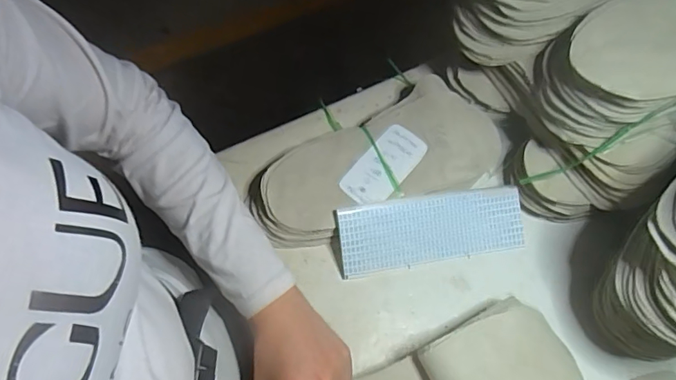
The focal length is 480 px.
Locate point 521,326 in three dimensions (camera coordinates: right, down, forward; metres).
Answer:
(0.162, 0.121, 0.422)

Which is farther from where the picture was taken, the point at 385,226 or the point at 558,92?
the point at 385,226

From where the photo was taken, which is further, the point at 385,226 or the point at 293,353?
the point at 385,226

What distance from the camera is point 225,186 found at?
41.1 cm

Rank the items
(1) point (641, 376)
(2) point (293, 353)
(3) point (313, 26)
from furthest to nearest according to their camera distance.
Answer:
1. (3) point (313, 26)
2. (1) point (641, 376)
3. (2) point (293, 353)

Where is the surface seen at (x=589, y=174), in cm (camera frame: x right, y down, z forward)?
(24.6, -1.5, 46.7)

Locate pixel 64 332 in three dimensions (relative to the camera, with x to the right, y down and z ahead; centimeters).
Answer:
(-11.2, 5.8, 19.5)

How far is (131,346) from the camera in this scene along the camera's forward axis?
274 millimetres

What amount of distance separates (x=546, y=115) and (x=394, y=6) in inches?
59.94

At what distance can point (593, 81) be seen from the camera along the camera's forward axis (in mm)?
401

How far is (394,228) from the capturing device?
49.8 centimetres

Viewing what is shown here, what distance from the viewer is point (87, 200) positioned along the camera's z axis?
0.22 m

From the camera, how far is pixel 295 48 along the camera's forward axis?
1958 mm

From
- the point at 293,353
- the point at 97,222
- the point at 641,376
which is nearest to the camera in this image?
the point at 97,222

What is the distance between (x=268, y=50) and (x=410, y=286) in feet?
5.40

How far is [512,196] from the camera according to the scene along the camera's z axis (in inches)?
20.49

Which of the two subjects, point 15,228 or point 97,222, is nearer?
point 15,228

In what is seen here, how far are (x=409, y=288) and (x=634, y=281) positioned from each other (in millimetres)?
204

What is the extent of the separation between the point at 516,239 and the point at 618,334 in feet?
0.43

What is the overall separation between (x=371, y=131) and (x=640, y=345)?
34.2 centimetres

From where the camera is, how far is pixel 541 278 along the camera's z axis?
1.703ft

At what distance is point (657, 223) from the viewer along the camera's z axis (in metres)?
0.36

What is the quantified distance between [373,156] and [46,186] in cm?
36.1
